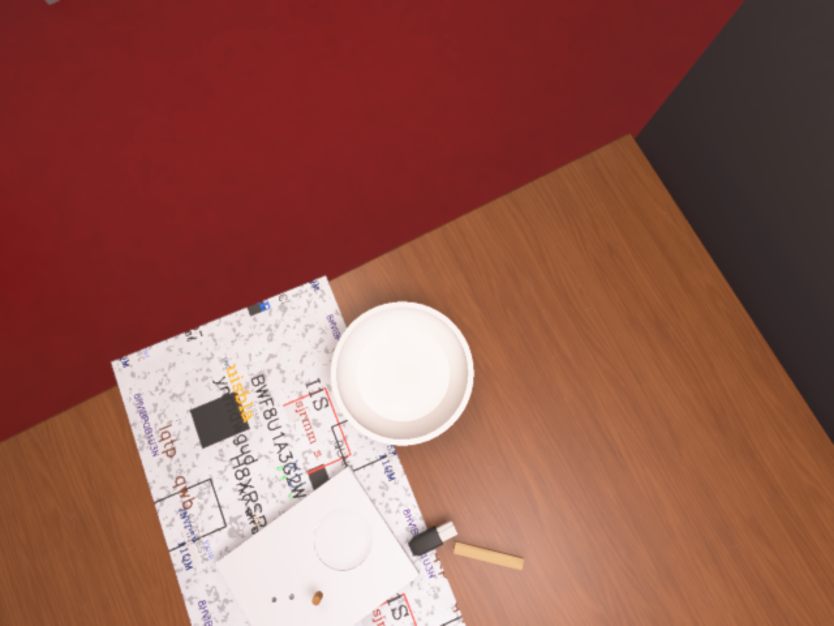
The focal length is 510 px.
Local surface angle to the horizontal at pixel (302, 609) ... 0°
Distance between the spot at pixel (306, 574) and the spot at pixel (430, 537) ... 11.1 centimeters
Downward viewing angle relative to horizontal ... 79°
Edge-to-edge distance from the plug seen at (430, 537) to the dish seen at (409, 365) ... 7.4 centimeters
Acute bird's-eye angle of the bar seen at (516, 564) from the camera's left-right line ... 13°
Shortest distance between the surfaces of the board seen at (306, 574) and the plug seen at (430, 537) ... 0.4 centimeters
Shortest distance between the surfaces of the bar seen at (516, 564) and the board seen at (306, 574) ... 3.4 centimeters
